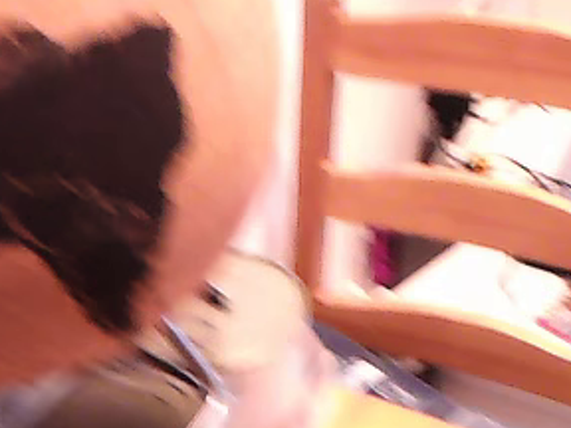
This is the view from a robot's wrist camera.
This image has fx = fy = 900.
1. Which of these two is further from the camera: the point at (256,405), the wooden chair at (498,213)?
Probably the wooden chair at (498,213).
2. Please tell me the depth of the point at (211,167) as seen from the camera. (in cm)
I'd say 29.9 cm.
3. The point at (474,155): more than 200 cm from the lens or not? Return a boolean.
False
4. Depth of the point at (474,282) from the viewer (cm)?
It's roughly 117.8 cm from the lens.
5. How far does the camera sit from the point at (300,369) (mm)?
Depth: 507 mm.
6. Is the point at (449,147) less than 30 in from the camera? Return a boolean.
False
